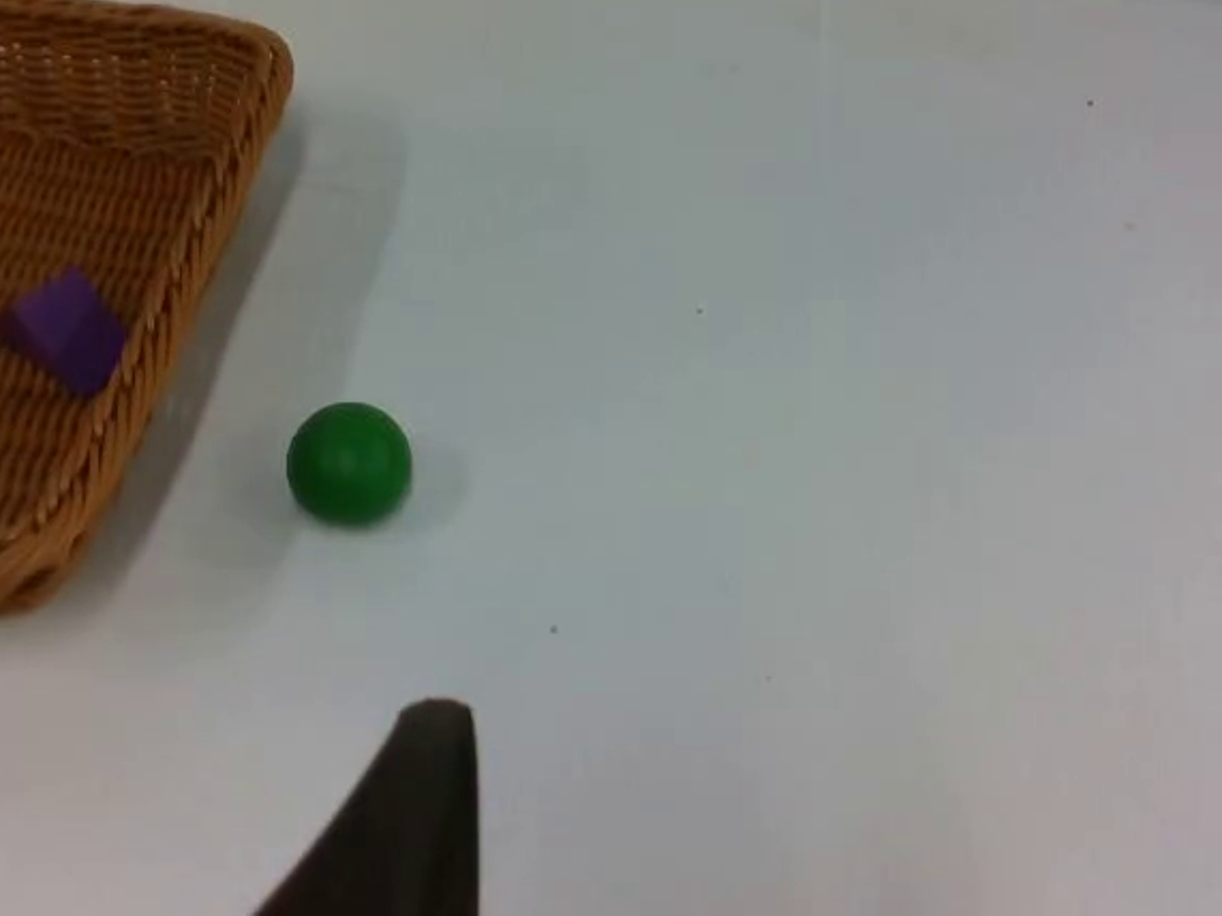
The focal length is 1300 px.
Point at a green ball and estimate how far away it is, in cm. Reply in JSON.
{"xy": [349, 461], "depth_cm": 44.2}
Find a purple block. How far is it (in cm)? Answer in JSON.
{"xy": [58, 326], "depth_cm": 48.7}
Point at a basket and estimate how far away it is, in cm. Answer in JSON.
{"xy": [39, 135], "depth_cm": 60.0}
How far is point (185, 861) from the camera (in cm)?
38.3
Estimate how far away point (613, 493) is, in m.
0.480
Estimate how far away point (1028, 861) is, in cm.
39.2
